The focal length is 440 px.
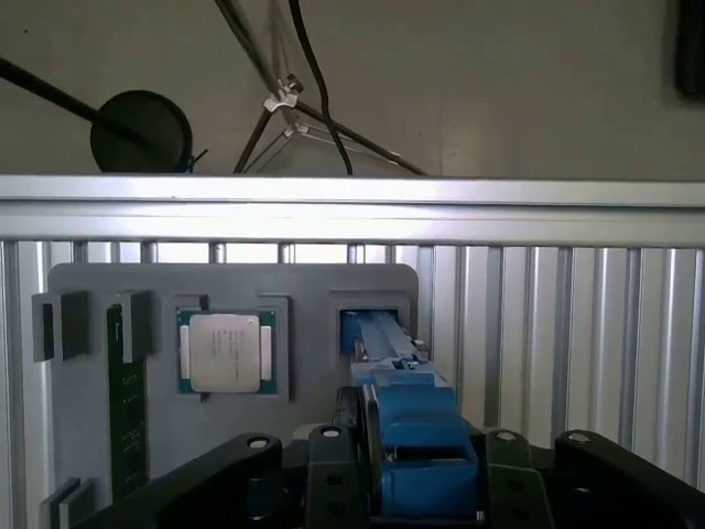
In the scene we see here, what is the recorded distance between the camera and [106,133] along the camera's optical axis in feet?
3.218

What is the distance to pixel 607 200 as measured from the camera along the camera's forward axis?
0.854 feet

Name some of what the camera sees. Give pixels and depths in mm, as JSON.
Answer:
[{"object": "chip", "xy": [226, 353], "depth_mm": 234}, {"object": "memory stick", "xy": [128, 407], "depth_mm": 232}, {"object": "counter", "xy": [550, 331], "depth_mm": 258}, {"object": "disk", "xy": [412, 407], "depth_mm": 119}]

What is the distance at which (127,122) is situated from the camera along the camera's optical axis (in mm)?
983

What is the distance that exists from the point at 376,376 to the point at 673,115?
4.233ft

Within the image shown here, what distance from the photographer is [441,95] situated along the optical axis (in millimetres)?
1063

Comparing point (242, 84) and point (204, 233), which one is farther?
point (242, 84)

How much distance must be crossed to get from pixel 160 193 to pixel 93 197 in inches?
1.54

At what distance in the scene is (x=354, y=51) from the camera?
1.061 metres

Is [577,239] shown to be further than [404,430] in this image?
Yes

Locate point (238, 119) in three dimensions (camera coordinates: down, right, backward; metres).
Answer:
(-0.363, -0.273, -1.044)

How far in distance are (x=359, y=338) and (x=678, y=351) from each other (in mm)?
197

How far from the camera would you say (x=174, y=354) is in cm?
24.1

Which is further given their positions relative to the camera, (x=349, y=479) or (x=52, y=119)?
(x=52, y=119)

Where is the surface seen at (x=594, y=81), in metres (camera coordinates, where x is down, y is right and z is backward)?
(-0.471, 0.601, -1.071)

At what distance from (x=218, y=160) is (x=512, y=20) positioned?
2.640 ft

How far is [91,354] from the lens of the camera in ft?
0.789

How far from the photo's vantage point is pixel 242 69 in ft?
3.438
